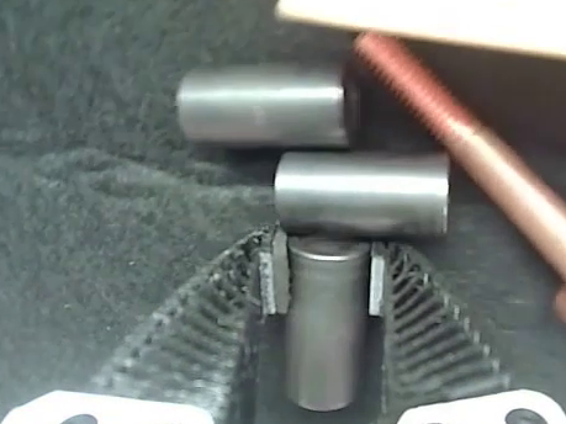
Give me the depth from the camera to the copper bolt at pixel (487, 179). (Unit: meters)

0.120 meters

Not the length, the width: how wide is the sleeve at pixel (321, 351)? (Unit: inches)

0.7 inches

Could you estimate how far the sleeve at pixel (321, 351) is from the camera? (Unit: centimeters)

12.1 centimeters

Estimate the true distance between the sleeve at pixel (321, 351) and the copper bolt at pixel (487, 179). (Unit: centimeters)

5.1 centimeters

